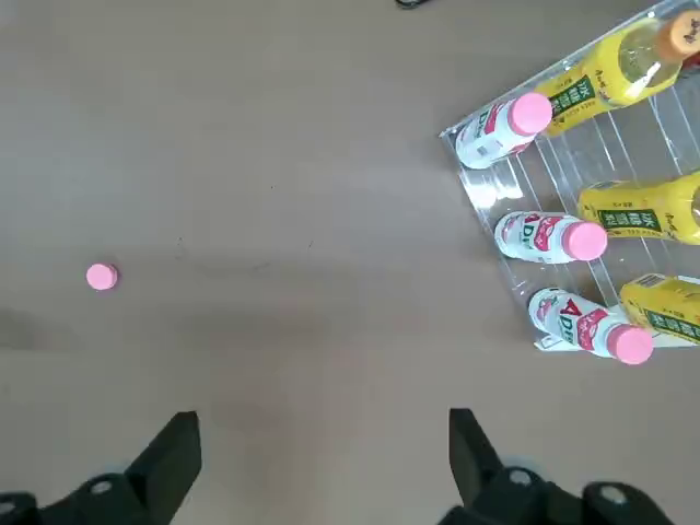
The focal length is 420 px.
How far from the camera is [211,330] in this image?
636 mm

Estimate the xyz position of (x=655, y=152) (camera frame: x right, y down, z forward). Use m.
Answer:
(0.428, -0.157, 0.590)

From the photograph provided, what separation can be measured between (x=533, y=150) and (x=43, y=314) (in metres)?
0.76

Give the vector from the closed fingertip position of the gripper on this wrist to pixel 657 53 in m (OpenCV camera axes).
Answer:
(0.245, -0.217, 0.168)

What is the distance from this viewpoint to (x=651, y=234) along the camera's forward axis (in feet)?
1.33

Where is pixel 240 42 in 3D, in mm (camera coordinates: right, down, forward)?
(-155, -311, 588)

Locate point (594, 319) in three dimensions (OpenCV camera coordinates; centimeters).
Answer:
(27.2, 6.2, 47.0)

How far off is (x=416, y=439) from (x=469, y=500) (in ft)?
1.92

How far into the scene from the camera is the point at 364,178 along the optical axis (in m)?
0.61

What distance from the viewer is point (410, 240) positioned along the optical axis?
61.6 centimetres

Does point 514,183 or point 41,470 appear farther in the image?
point 41,470

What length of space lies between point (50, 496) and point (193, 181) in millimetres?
552

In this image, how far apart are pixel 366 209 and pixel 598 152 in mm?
336

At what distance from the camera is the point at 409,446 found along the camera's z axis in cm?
65.4

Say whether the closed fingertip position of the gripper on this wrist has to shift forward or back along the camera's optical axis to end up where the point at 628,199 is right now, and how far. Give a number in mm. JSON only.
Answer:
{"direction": "forward", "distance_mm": 258}

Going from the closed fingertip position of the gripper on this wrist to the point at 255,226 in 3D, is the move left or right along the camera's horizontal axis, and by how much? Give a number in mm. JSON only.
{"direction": "left", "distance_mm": 131}

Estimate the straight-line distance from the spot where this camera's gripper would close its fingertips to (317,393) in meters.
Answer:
0.51

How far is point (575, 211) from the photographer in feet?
1.97

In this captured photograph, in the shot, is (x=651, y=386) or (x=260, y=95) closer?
(x=260, y=95)

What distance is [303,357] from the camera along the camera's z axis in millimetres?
639

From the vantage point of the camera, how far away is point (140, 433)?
0.66 metres

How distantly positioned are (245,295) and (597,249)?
1.502ft

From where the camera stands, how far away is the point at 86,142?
1.990 ft

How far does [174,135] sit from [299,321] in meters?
0.32
